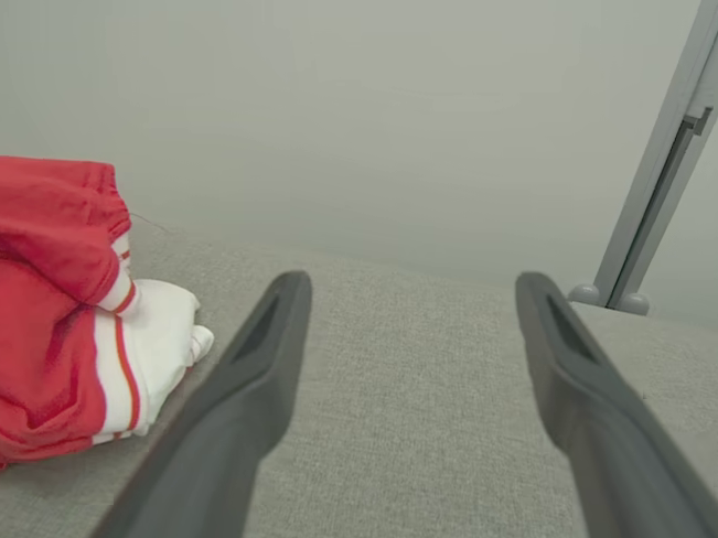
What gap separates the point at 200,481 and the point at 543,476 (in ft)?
0.764

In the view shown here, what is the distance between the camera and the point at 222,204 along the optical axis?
0.775m

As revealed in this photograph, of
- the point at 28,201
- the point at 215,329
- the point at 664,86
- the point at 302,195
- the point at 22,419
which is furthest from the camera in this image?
the point at 302,195

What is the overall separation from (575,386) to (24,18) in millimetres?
844

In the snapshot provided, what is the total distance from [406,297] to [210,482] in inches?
13.41

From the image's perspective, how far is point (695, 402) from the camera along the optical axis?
32.2cm

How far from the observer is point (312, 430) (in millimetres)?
277

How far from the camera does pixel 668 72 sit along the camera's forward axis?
1.877ft

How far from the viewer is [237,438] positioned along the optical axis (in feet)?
0.249

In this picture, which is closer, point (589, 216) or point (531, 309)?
point (531, 309)

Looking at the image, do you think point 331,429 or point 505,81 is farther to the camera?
point 505,81

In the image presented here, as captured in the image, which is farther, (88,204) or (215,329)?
(215,329)

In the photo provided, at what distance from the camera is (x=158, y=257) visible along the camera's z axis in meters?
0.429

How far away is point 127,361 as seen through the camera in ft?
0.866

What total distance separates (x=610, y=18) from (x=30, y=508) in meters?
0.644

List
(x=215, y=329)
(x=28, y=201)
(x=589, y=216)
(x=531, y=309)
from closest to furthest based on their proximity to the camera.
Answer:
(x=531, y=309)
(x=28, y=201)
(x=215, y=329)
(x=589, y=216)

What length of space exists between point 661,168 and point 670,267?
0.141 m

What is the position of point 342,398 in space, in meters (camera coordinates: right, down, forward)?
(-0.008, 0.070, 0.297)

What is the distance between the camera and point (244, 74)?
0.684 m

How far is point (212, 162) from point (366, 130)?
0.217 m

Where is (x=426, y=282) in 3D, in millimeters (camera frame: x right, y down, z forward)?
(55, 12, 437)

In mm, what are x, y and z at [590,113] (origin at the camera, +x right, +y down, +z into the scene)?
(275, -186, 612)

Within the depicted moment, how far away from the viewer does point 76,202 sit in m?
0.293
